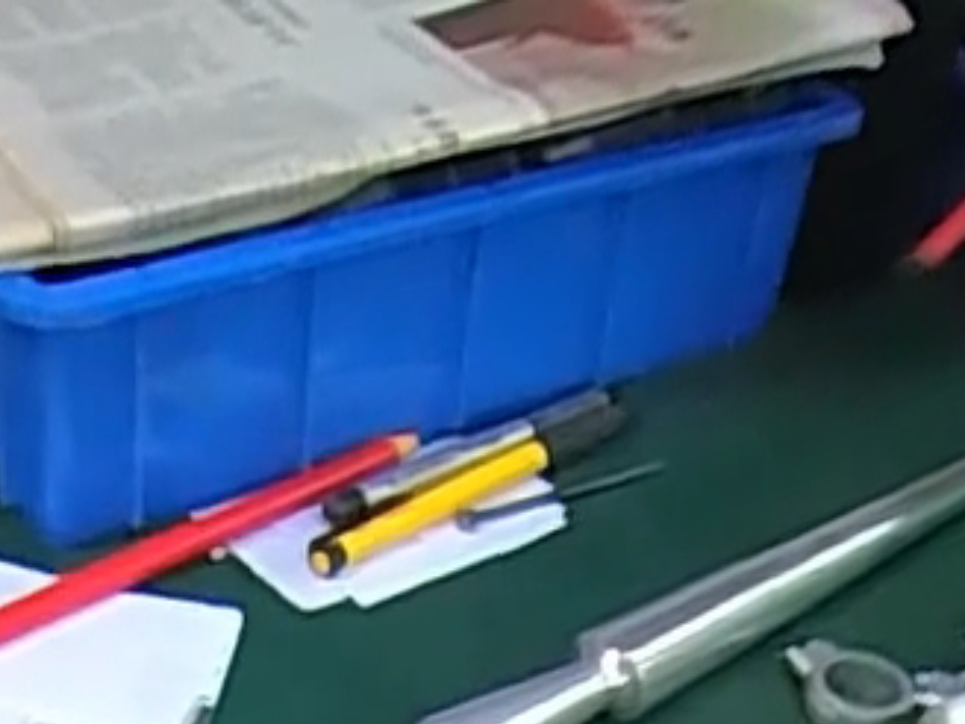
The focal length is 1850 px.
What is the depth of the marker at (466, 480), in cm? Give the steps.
Edges: (309, 566), (625, 411)
Physical size across the view ≈ 10.1 cm
Apparent size = √((625 - 309)² + (566 - 411)²) = 352 px
Distance = focal length × physical size / apparent size = 1850 × 10.1 / 352 = 53.1 cm
